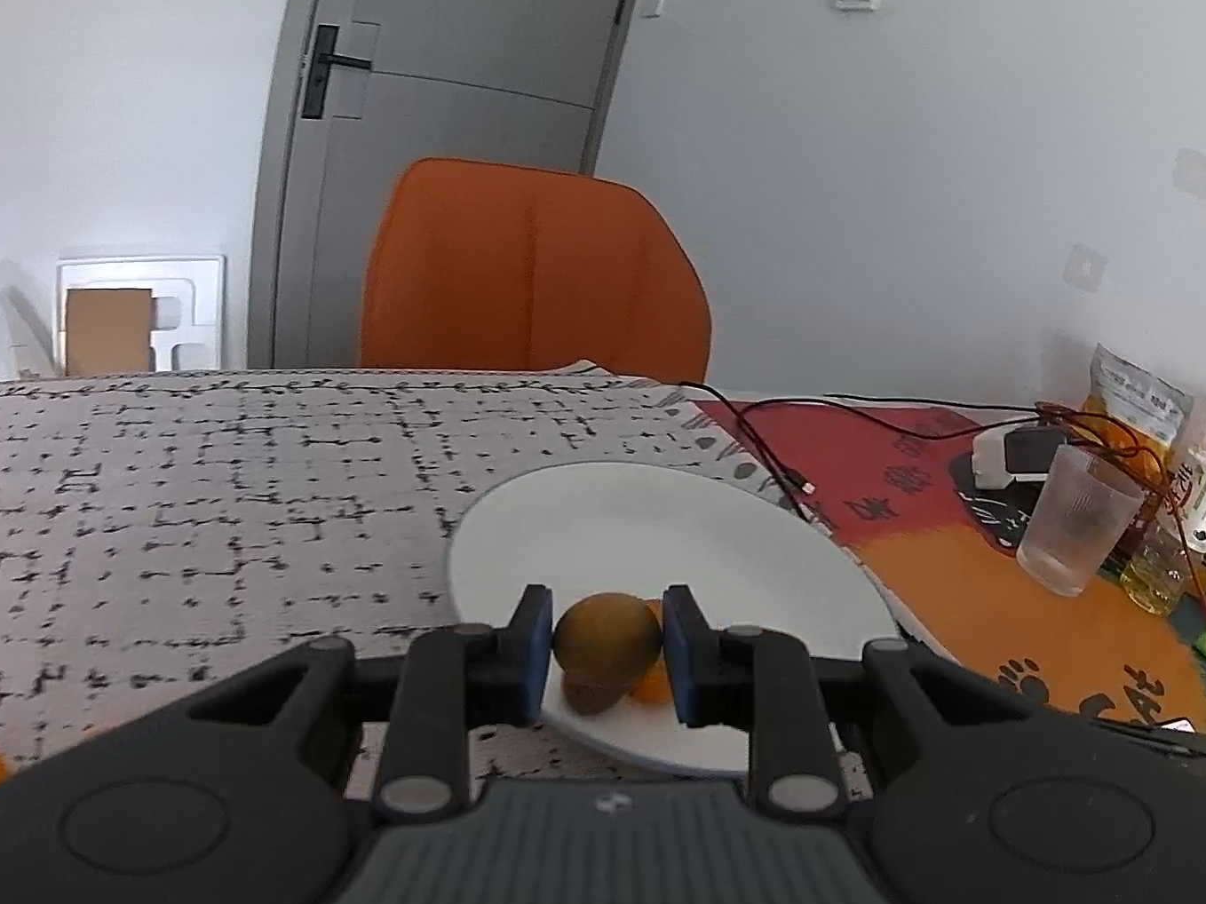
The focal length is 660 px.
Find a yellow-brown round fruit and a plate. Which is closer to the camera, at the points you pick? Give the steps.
Yellow-brown round fruit: pixel (609, 634), depth ≈ 13.2 cm
Plate: pixel (580, 530), depth ≈ 33.4 cm
Depths: 13.2 < 33.4
Closer: yellow-brown round fruit
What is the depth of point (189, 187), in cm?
125.6
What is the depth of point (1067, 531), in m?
0.42
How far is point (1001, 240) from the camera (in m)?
0.77
